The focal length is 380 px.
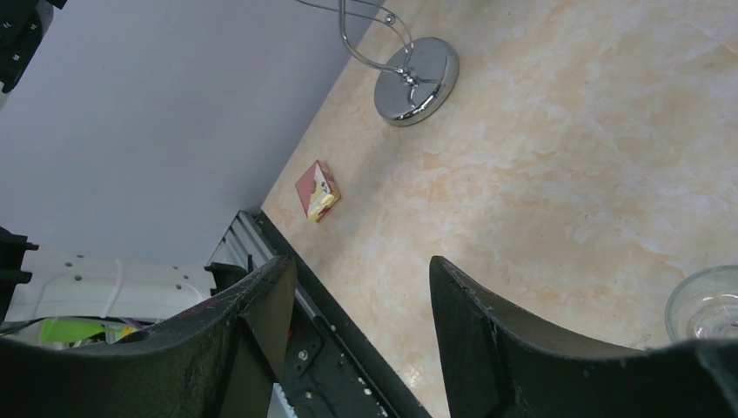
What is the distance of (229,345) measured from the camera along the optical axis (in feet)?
0.259

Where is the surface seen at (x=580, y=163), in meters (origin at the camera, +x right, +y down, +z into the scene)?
(0.221, -0.050, 0.390)

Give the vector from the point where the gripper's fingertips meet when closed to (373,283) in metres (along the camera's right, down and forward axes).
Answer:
(0.010, 0.078, 0.368)

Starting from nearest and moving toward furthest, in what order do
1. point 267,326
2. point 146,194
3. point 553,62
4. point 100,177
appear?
point 267,326, point 553,62, point 100,177, point 146,194

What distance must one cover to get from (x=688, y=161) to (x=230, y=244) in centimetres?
75.3

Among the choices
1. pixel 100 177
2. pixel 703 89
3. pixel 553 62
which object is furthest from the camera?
pixel 100 177

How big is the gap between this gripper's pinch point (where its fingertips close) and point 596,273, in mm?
296

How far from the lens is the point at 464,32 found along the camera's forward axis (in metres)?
0.562

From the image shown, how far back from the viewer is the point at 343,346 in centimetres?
52.2

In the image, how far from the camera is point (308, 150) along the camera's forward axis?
28.66 inches

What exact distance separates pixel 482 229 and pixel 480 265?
0.042 meters

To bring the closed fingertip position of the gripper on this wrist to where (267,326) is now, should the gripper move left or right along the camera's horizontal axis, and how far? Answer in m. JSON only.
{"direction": "left", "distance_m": 0.025}

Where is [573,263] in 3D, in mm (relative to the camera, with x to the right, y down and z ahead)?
(199, 50, 363)

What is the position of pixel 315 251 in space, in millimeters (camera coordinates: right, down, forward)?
(-88, 65, 619)

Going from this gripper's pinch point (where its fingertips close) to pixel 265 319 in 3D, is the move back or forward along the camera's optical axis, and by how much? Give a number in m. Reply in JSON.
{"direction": "back", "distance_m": 0.043}

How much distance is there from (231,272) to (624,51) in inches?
21.56

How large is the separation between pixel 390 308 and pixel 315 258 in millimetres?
178

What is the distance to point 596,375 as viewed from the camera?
0.146 ft

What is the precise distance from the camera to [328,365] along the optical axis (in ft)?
1.691

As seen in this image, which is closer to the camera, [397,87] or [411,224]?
[411,224]

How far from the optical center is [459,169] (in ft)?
1.597

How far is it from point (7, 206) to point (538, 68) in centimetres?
80.7

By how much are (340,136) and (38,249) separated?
0.447 metres

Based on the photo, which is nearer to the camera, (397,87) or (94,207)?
(397,87)

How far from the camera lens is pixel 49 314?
0.380m

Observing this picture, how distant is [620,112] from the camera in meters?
0.381

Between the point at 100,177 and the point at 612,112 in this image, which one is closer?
the point at 612,112
